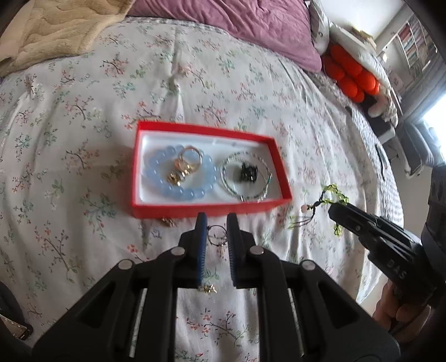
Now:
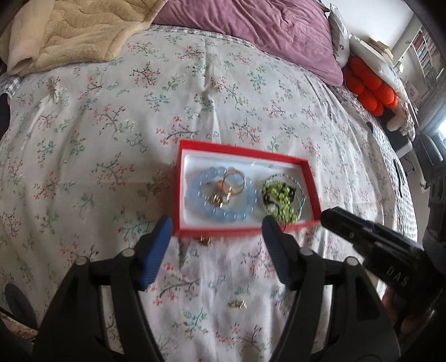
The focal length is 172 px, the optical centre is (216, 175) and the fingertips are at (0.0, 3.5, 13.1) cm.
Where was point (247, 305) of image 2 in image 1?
[217, 290]
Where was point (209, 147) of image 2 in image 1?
[167, 127]
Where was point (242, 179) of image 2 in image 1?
[199, 156]
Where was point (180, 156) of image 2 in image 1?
[138, 137]
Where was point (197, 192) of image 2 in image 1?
[154, 170]
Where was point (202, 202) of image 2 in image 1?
[159, 180]
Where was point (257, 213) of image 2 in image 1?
[218, 191]
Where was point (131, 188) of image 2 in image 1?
[96, 172]
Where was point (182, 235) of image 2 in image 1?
[142, 215]
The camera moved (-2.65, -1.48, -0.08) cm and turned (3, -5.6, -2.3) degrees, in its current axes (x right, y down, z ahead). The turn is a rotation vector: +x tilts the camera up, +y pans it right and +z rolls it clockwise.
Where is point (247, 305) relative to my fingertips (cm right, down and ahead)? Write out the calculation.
Same point in image 1: (217, 290)
Lens distortion: too large to triangulate
Estimated depth ≈ 16.3 cm
Right of the camera ≈ 3.9 cm
Down from the camera ≈ 16.0 cm
Offset = (right, down, depth) - fingertips = (3.9, 16.0, 16.3) - (0.0, 3.5, 13.1) = (3.9, 12.5, 3.2) cm
Between the fingers? no
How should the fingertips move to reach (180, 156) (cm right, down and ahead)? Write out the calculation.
Same point in image 1: (138, 137)
Lens distortion: too large to triangulate
Estimated depth ≈ 16.3 cm
Right of the camera = (x - centre x) × depth / focal length = (180 - 216) × 16.3 / 172 = -3.4 cm
Down from the camera = (y - centre y) × depth / focal length = (156 - 175) × 16.3 / 172 = -1.8 cm
Offset = (right, down, depth) - fingertips = (-3.4, -1.8, 16.3) - (0.0, 3.5, 13.1) = (-3.4, -5.3, 3.2) cm
Between the fingers? no
